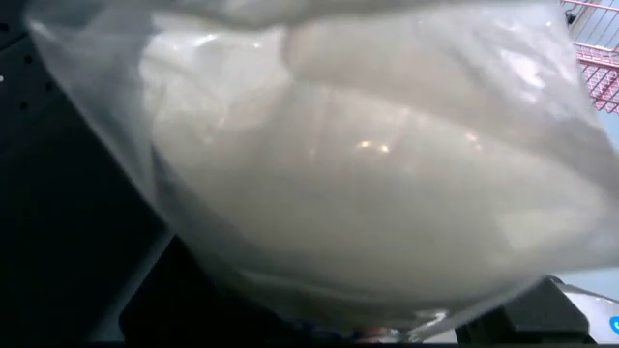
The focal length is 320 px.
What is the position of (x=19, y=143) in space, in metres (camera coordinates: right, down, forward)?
(-0.209, -0.025, 0.231)

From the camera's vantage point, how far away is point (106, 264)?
0.20m

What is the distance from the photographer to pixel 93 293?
185mm

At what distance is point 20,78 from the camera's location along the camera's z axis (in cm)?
23.2

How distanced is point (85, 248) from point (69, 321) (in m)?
0.04

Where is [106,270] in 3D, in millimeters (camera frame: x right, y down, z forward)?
(-123, 56, 193)

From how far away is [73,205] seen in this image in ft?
0.70

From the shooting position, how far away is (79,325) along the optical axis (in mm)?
176

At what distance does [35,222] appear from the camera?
0.20 m

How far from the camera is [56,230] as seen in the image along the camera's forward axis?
0.666 feet

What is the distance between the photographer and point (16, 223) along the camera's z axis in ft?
0.67

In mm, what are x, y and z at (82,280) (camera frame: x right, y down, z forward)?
(-134, 60, 189)

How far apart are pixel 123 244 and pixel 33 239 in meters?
0.05

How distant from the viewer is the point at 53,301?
0.593 ft
